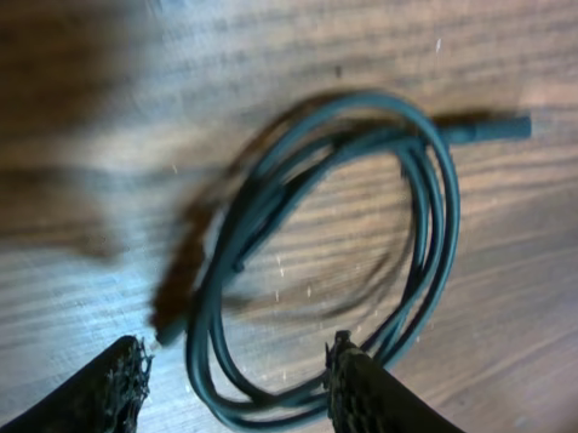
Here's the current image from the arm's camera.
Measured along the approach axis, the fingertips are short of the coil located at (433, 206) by 5.4 centimetres.
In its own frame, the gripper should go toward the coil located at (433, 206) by 6.8 centimetres right and 1.6 centimetres up.
